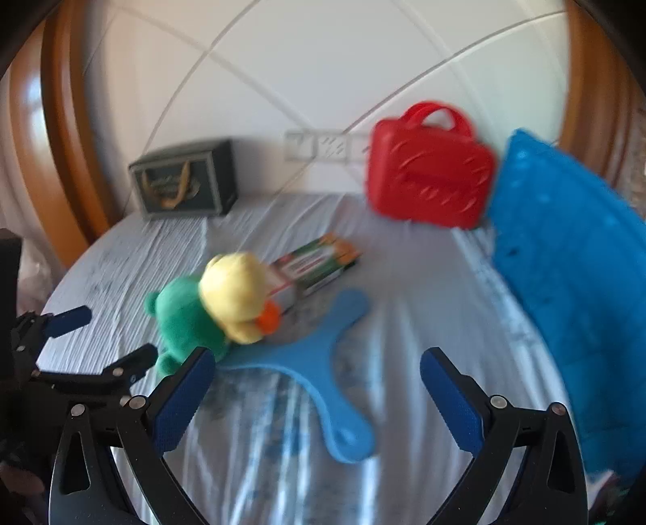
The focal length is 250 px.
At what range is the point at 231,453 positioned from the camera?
0.220 metres

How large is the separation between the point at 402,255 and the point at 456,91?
0.472 m

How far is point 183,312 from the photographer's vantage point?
0.840ft

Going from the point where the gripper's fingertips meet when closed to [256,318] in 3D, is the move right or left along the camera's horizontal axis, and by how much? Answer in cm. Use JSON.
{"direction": "left", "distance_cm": 7.5}

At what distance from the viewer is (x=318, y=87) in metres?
0.468

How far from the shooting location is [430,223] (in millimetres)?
541

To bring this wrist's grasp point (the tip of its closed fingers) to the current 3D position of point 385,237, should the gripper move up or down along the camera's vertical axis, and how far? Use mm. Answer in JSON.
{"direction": "up", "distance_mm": 115}

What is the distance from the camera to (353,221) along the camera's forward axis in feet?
1.828

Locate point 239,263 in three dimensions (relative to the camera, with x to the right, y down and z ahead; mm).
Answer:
(-85, -11, 257)

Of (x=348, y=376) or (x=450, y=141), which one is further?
(x=450, y=141)

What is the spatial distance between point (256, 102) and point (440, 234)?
548 mm

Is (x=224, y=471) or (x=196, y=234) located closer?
(x=224, y=471)

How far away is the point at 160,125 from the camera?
1.633 feet

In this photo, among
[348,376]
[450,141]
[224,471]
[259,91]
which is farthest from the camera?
[259,91]

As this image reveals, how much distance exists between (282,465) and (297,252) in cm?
33.8

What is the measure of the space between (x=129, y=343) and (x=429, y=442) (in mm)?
461

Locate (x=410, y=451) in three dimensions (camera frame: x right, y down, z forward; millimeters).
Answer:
(108, 207, 224)

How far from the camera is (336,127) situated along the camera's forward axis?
538 millimetres

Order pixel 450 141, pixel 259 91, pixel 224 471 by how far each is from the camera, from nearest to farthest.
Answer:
pixel 224 471 < pixel 450 141 < pixel 259 91

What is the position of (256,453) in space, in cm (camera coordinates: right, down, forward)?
(-7.0, 20.3, 22.4)

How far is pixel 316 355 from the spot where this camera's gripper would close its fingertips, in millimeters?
200

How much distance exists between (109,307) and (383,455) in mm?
527

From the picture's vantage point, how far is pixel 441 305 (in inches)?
15.03

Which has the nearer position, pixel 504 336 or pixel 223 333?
pixel 223 333

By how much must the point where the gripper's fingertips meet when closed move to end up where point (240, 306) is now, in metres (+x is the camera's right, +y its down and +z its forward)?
(-0.089, -0.001, 0.141)

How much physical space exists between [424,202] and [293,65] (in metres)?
0.444

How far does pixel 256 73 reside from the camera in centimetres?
43.7
